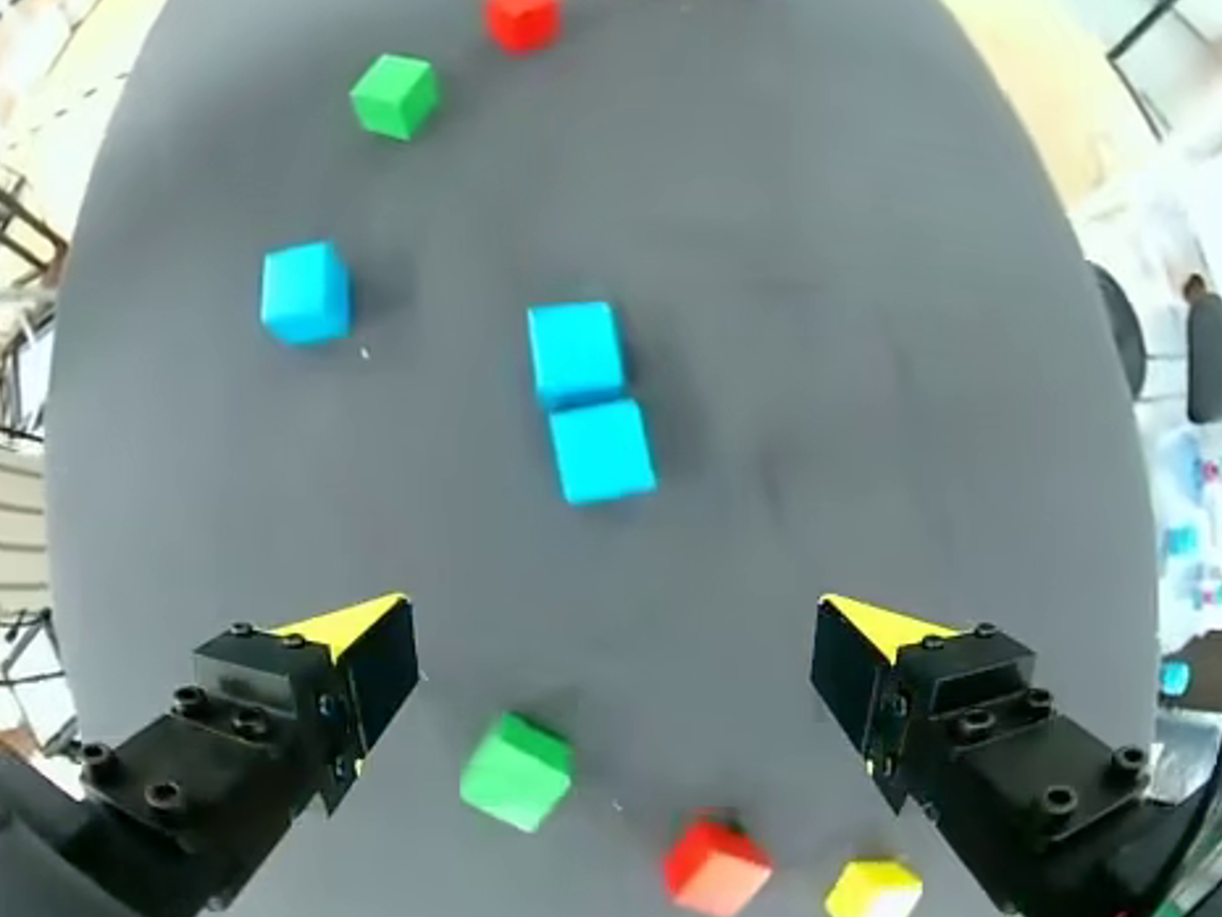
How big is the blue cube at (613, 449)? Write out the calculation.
Real span ≈ 3.2 cm
Opposite edges: (555, 461), (648, 443)
Span in the image = sqrt((648 - 555)^2 + (461 - 443)^2) = 95 px
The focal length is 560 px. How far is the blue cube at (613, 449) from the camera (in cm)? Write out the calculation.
Distance from the camera = focal length * real span / span in the image = 560 * 3.2 / 95 = 18.9 cm
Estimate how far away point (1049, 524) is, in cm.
24.1
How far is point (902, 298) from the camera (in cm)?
25.4
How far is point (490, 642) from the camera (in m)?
0.197
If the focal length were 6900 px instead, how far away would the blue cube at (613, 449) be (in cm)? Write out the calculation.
Distance from the camera = focal length * real span / span in the image = 6900 * 3.2 / 95 = 232.4 cm
